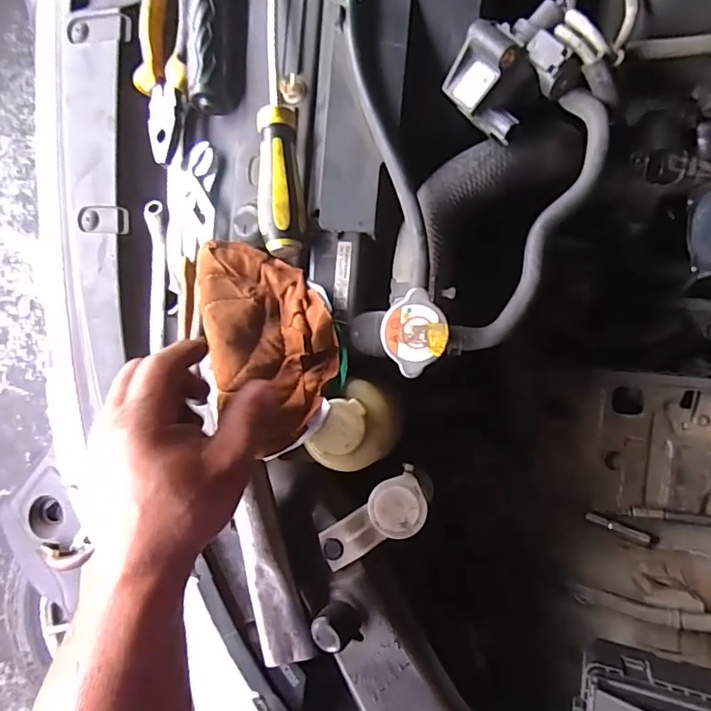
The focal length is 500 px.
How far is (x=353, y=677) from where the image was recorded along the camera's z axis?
36.8 centimetres

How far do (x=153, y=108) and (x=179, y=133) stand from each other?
0.03m

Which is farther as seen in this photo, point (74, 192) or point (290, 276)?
point (74, 192)

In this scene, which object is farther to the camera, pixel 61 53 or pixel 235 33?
pixel 61 53

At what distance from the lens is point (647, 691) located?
0.33 m

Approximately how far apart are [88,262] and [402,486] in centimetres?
33.0

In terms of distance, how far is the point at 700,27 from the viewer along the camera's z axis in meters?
0.34

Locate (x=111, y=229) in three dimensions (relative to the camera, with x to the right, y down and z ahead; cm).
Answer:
(-21.0, -10.7, 44.6)

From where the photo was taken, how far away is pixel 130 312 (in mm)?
439

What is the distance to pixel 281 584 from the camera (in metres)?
0.36

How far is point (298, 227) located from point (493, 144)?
15.4cm

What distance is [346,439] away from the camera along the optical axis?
14.18 inches

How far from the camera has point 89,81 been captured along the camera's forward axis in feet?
1.51

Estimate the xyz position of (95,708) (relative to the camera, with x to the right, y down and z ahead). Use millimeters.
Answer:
(-131, 179, 246)

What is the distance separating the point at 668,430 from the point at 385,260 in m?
0.36

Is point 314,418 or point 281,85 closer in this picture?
point 314,418

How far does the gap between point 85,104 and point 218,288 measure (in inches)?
9.08

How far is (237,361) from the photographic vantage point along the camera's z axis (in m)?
0.36

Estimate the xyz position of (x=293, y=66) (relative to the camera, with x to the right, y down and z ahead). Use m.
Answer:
(-0.048, -0.224, 0.408)

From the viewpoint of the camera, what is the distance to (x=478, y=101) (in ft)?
1.16

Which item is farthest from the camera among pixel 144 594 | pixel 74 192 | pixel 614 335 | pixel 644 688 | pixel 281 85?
pixel 614 335

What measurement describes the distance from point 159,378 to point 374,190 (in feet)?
0.64

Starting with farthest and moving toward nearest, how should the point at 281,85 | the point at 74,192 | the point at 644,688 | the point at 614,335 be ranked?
the point at 614,335 → the point at 74,192 → the point at 281,85 → the point at 644,688
